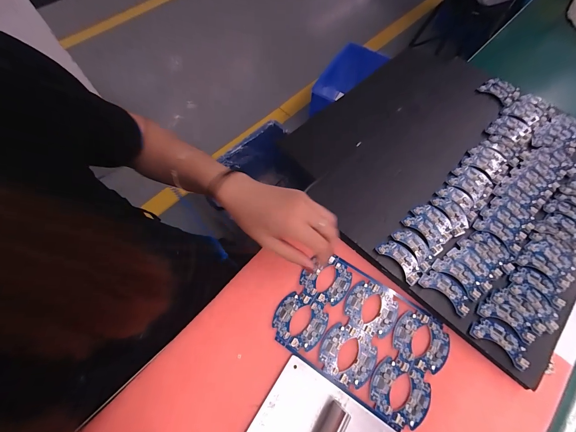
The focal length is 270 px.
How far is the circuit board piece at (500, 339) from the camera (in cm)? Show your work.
Edges: (472, 323), (529, 364)
Physical size ≈ 8.4 cm
Size in the image = √((529 − 472)² + (364 − 323)²) = 70 px
Distance = focal length × physical size ÷ size in the image = 270 × 8.4 ÷ 70 = 32.4 cm
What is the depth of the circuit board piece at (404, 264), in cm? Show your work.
Edges: (383, 242), (419, 279)
Physical size ≈ 6.9 cm
Size in the image = √((419 − 383)² + (279 − 242)²) = 52 px
Distance = focal length × physical size ÷ size in the image = 270 × 6.9 ÷ 52 = 35.8 cm
